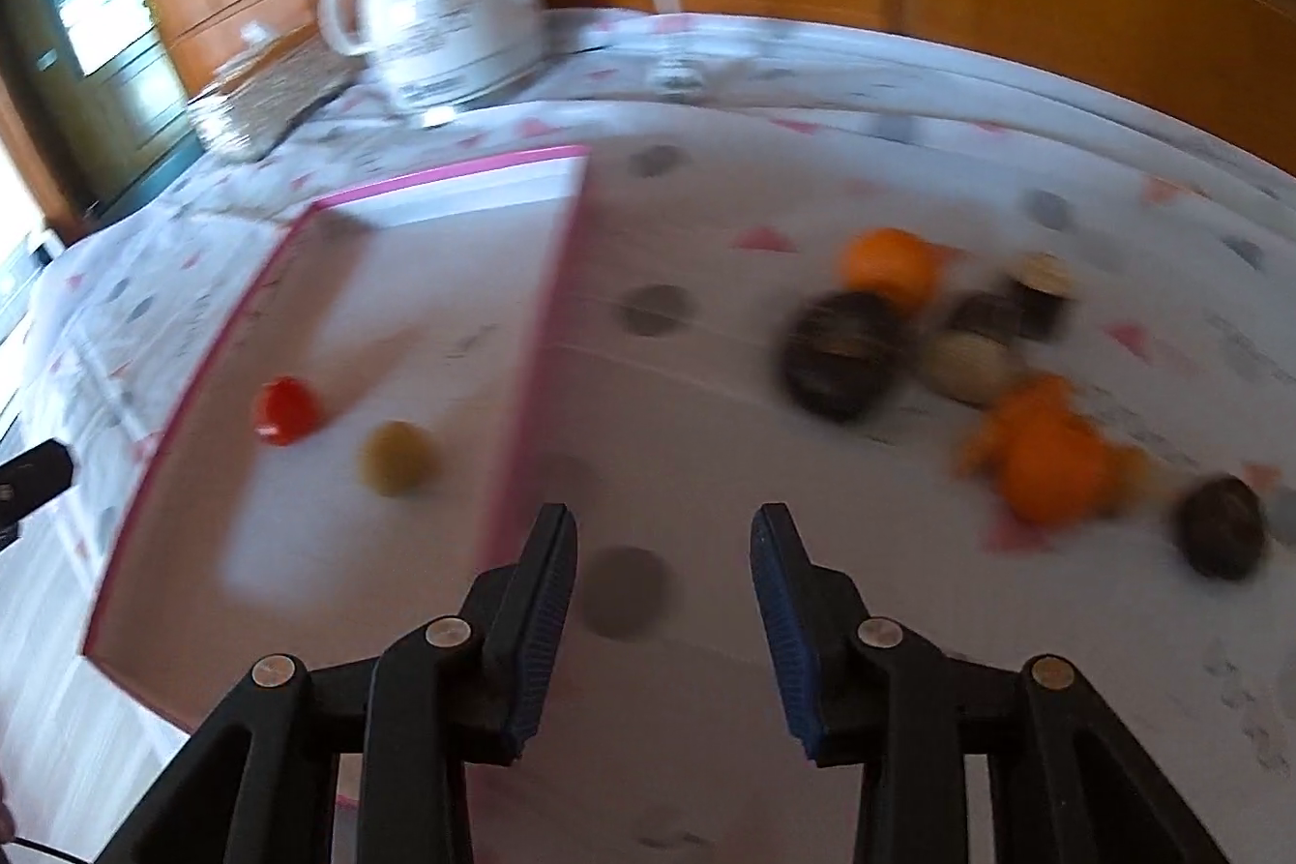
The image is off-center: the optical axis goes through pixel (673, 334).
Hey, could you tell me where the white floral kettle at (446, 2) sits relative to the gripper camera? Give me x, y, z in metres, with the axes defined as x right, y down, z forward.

-0.161, -0.267, 0.366

